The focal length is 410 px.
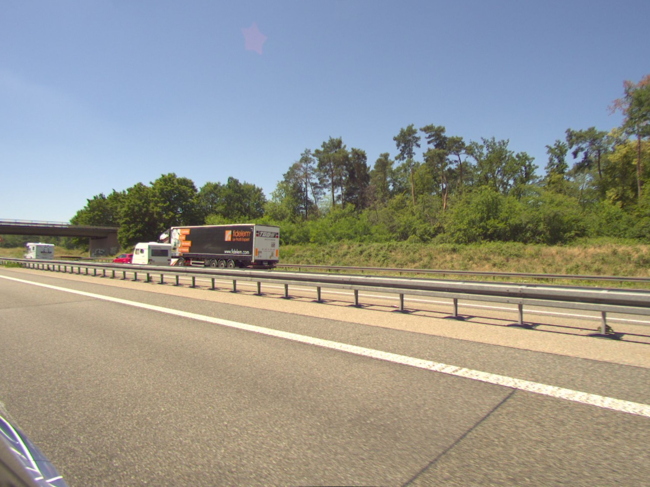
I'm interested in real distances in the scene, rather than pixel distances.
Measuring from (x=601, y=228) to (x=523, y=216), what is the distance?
7984mm

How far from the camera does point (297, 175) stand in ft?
234

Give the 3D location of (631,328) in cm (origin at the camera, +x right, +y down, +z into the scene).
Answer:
(523, 142, 669)

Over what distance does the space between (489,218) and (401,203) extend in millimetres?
13390

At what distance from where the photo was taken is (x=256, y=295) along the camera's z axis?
12.5 m

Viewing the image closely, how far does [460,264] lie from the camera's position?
35.7 metres

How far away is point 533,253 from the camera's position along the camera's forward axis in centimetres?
3343

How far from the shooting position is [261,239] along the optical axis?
31.6 m

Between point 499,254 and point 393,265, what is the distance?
9.78m

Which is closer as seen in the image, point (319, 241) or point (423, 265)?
point (423, 265)

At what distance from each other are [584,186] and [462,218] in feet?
85.6

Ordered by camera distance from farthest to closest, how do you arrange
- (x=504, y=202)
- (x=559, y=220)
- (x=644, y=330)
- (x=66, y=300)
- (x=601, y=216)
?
1. (x=504, y=202)
2. (x=559, y=220)
3. (x=601, y=216)
4. (x=66, y=300)
5. (x=644, y=330)

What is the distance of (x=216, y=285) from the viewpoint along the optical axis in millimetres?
17257

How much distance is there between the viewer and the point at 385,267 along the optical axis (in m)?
39.5

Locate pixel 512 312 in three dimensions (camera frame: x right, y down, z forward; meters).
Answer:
(4.31, 1.54, 9.13)

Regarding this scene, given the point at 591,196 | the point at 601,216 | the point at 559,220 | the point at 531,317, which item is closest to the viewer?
the point at 531,317

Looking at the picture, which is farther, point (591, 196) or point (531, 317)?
point (591, 196)

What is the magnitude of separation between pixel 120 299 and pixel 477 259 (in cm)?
3107

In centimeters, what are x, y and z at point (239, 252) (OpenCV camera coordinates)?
(-692, 71, 3321)

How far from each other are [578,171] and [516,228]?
1793 centimetres

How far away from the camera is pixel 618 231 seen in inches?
1571

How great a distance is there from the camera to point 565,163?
245 feet

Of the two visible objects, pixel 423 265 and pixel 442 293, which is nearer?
pixel 442 293
